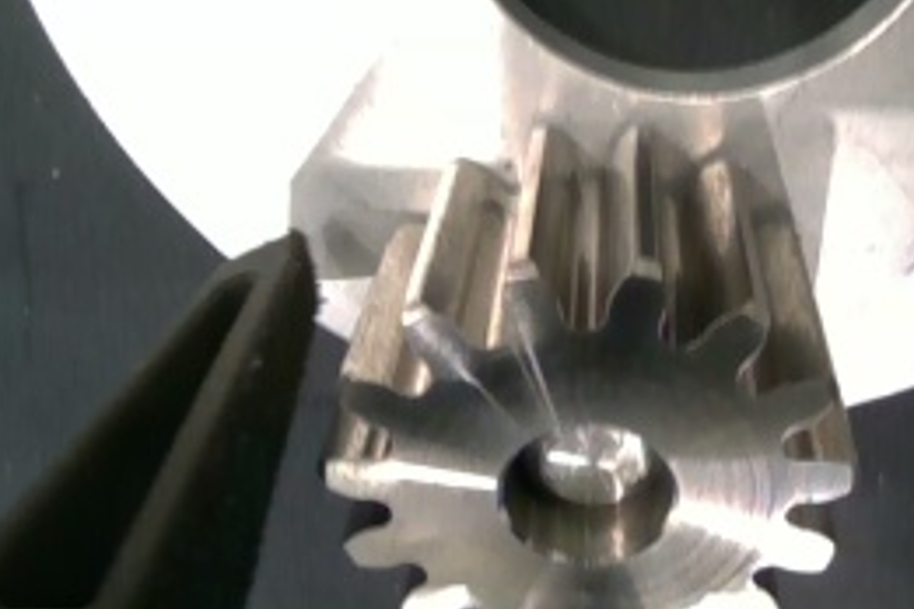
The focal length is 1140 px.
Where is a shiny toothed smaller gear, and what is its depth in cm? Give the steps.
Location: (590, 421)
Edges: (327, 477), (820, 341)
Size in pixels = sqrt((820 - 327)**2 + (477 - 341)**2) = 511 px
Real size ~ 4.9 cm
Depth = focal length * real size / size in pixels = 1140 * 4.9 / 511 = 10.9 cm
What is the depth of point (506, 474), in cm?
11.3
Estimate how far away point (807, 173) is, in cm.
12.3
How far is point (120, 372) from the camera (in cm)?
14.6
